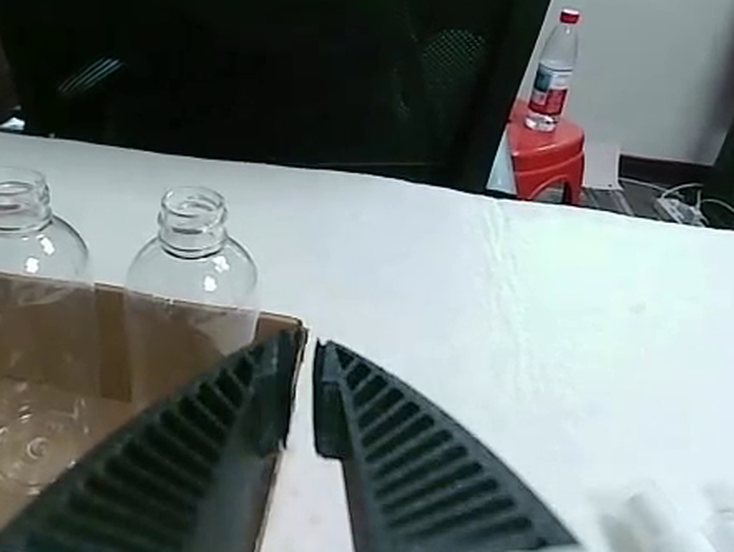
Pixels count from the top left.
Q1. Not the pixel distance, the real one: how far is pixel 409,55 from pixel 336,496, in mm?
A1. about 396 millimeters

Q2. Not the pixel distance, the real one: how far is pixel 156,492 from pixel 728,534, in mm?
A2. about 247 millimeters

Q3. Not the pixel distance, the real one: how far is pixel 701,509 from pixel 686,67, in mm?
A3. about 2007 millimeters

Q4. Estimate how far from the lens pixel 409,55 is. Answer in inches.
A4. about 22.6 inches

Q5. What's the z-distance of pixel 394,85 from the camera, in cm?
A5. about 59.7 centimeters

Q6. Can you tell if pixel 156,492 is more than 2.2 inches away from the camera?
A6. yes

